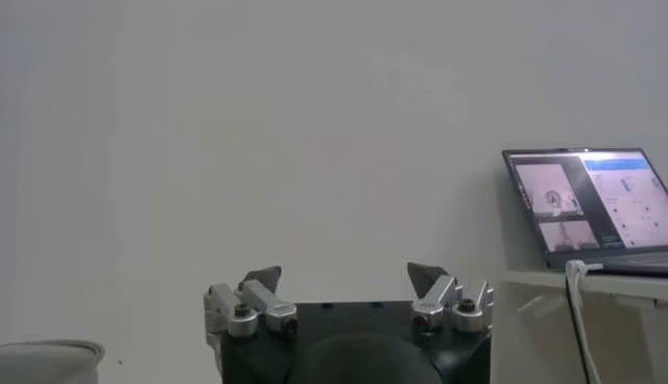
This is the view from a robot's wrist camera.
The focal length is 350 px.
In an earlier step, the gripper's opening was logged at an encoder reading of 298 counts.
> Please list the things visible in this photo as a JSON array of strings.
["robotic gripper", "laptop", "wall", "white surface", "cables", "pale rounded object"]
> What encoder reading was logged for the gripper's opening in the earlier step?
The logged encoder reading was 298 counts.
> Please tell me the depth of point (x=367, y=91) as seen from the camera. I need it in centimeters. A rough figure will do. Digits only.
70
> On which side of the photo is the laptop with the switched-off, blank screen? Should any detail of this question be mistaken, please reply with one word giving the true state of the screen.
On
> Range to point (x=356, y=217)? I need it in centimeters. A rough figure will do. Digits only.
66
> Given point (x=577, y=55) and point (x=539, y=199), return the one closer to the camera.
point (x=539, y=199)
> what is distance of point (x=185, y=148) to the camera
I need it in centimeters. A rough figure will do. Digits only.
63
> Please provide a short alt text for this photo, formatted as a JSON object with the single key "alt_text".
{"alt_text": "A robotic gripper in front of a plain pale wall, with an open laptop on a surface to the right."}
